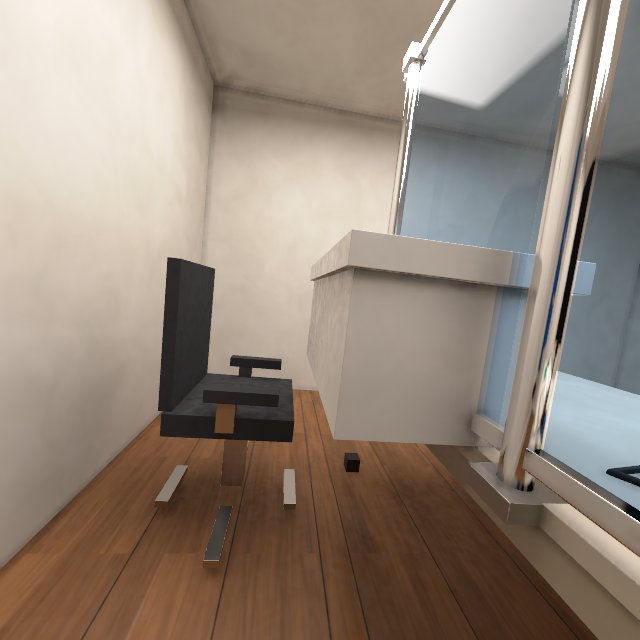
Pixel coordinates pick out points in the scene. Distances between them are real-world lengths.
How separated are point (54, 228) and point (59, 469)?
98.4 cm

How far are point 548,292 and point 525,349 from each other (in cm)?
10.5

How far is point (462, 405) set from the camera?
2.132 ft

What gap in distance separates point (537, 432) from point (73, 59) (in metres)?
1.836

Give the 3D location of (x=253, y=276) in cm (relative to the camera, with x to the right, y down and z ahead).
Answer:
(-67.6, -44.2, 292.8)

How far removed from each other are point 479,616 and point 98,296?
6.530 feet

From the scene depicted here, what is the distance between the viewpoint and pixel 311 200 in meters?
2.916

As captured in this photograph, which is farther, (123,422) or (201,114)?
(201,114)

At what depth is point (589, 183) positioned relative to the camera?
1.540ft

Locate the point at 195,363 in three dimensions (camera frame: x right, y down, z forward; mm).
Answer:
(-584, 204, 1351)

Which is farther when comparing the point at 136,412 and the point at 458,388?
the point at 136,412

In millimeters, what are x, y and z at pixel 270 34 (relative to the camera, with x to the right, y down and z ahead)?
(-361, -2082, 2102)

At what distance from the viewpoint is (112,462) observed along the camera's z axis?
159.1 centimetres

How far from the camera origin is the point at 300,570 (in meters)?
1.096

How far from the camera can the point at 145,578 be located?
1.004 metres

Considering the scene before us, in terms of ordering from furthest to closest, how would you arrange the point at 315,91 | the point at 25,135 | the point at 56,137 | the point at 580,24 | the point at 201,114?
the point at 315,91, the point at 201,114, the point at 56,137, the point at 25,135, the point at 580,24

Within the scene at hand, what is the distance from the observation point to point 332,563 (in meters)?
1.139

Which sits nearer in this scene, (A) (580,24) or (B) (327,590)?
(A) (580,24)

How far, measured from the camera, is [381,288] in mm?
601

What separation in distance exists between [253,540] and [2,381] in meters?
1.070

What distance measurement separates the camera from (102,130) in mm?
1266

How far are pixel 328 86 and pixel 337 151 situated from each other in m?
0.517

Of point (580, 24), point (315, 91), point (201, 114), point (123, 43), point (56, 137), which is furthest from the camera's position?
point (315, 91)
